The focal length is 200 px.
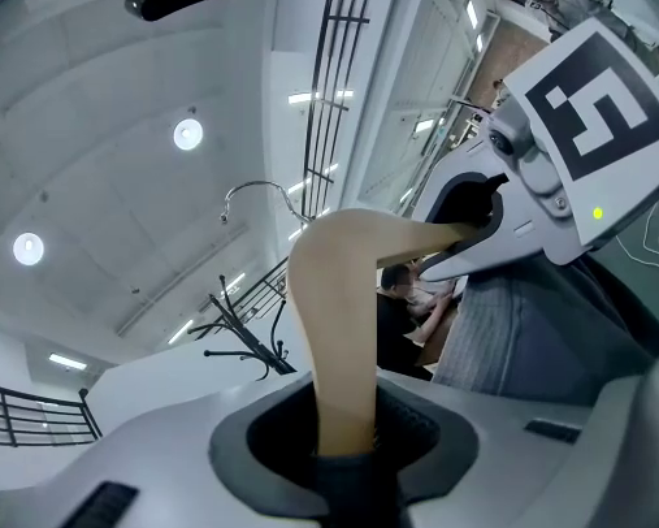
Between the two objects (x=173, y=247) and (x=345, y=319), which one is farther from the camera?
(x=173, y=247)

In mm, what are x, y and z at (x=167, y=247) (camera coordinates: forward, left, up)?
(4204, 4106, 460)

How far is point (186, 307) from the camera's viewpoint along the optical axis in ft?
17.978

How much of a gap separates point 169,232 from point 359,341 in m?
5.639

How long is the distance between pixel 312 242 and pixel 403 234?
0.053m

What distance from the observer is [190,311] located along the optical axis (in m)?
5.660

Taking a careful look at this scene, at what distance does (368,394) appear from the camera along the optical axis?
7.5cm

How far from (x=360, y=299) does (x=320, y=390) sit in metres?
0.047

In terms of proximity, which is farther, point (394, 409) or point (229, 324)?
point (229, 324)

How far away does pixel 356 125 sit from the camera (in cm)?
280.8

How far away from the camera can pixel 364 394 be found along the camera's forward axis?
0.075 meters

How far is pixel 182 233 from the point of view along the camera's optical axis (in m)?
4.385

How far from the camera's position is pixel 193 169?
3.583m

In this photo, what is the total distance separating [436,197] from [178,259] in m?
6.196

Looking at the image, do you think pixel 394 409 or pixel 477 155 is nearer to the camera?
pixel 394 409

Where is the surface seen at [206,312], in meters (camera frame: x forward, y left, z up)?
(5.926, 4.181, -1.597)

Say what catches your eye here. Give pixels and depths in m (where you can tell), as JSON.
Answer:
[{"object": "wooden hanger", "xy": [332, 310]}, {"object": "coat rack", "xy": [245, 333], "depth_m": 0.716}, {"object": "dark garment", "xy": [533, 336]}]

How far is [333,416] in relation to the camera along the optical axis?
0.238 ft
